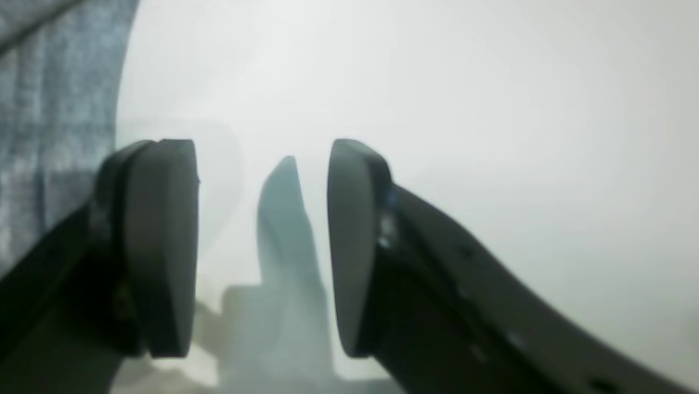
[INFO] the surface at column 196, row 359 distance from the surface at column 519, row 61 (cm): 13
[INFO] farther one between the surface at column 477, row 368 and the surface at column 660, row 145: surface at column 660, row 145
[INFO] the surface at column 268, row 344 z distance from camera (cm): 15
